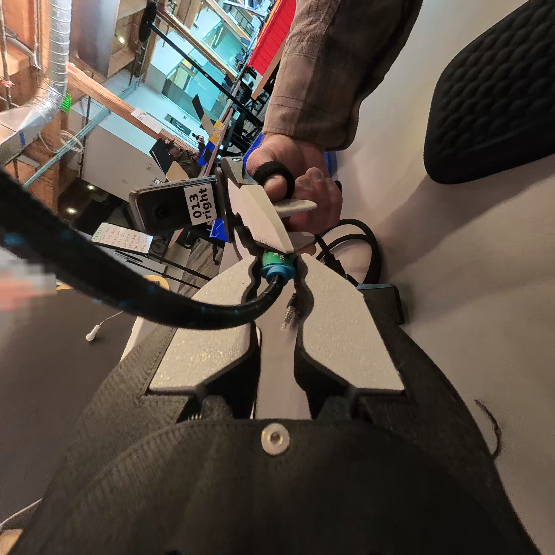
Question: What is the depth value of the grey tabletop at (480, 270)?
Options: 18 cm | 30 cm
Answer: 18 cm

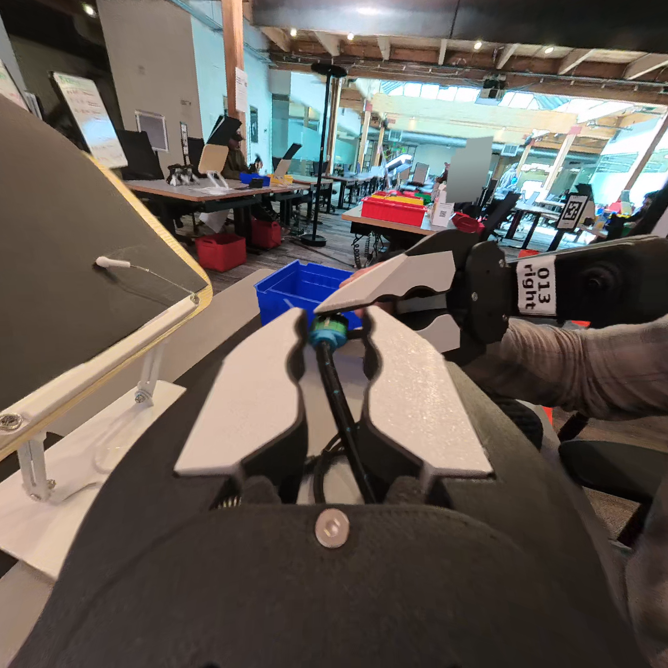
Question: What is the depth value of the white stand at (148, 372)?
Options: 129 cm | 20 cm | 69 cm | 37 cm
Answer: 37 cm

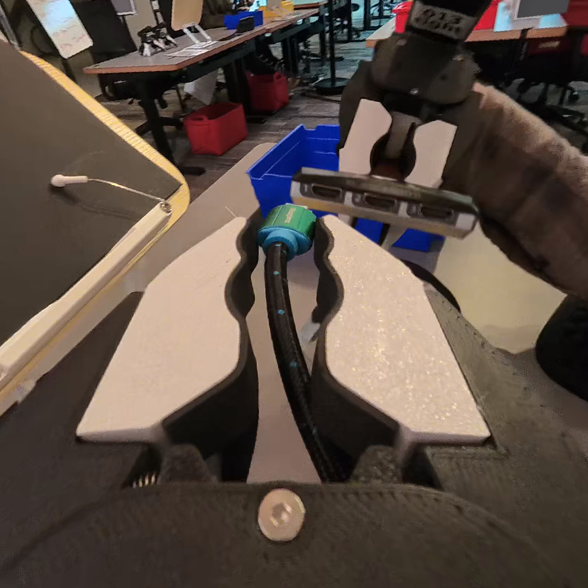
Question: What is the depth value of the grey table at (515, 301)?
Options: 23 cm | 45 cm | 87 cm
Answer: 45 cm

